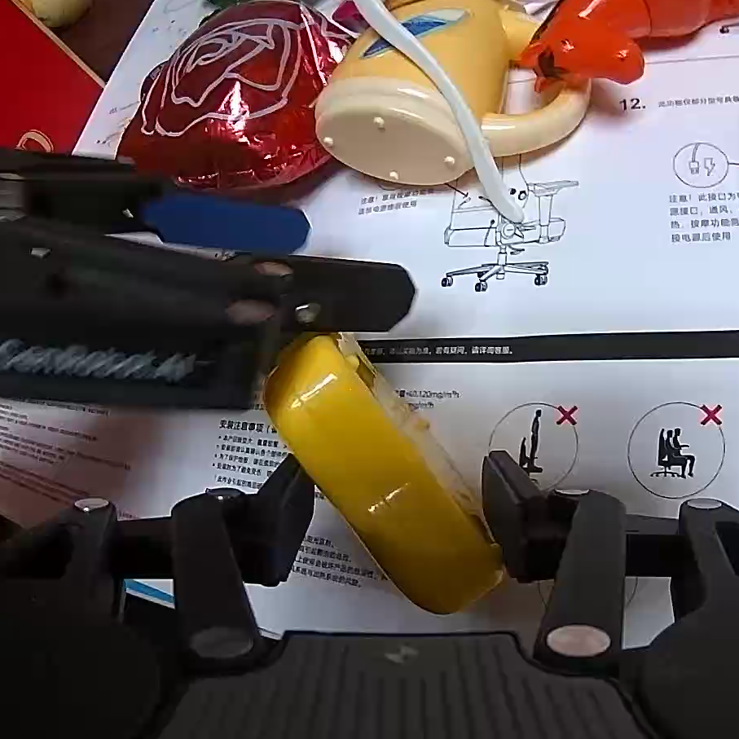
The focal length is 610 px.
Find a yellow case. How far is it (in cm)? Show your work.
Position in the image: (384, 485)
Endpoints: (289, 345), (483, 596)
Apparent size = sqrt((483 - 289)^2 + (596 - 345)^2) = 317 px
Physical size: about 6.6 cm
Distance = focal length * physical size / apparent size = 610 * 6.6 / 317 = 12.7 cm
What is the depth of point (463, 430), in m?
0.204
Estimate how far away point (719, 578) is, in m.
0.065
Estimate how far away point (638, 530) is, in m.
0.089
